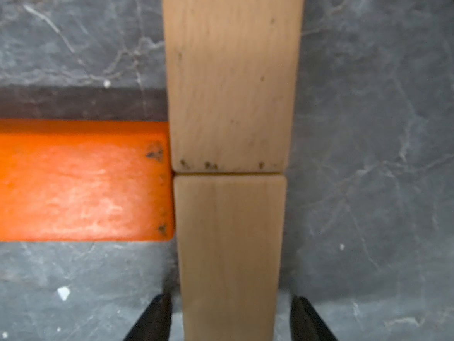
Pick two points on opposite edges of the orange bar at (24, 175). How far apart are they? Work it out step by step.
Real span: about 3.1 cm
Edge pixels: (24, 120), (24, 240)
Span in pixels = 240 - 120 = 120 px
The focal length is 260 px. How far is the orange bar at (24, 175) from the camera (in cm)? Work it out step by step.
Distance from the camera = focal length * real span / span in pixels = 260 * 3.1 / 120 = 6.7 cm
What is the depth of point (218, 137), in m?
0.063
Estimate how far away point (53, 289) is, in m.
0.094
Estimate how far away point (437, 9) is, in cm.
6.8
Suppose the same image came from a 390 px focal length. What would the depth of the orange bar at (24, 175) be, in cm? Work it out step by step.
Distance from the camera = focal length * real span / span in pixels = 390 * 3.1 / 120 = 10.1 cm
